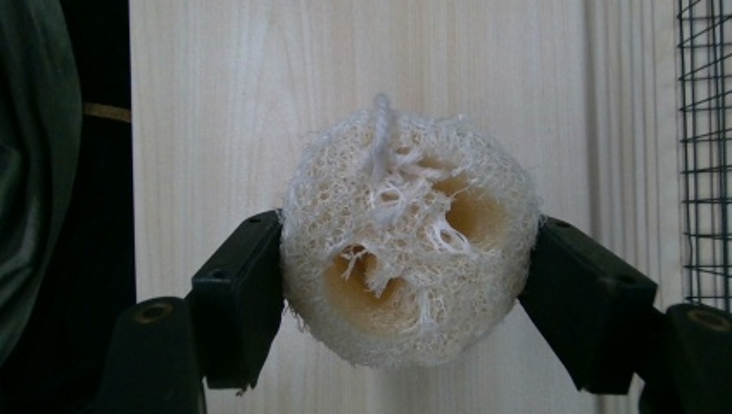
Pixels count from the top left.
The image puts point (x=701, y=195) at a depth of 16 centimetres.
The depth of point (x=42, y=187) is 25 centimetres.
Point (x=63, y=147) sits 26 centimetres from the camera.
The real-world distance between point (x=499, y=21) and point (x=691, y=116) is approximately 9 centimetres.
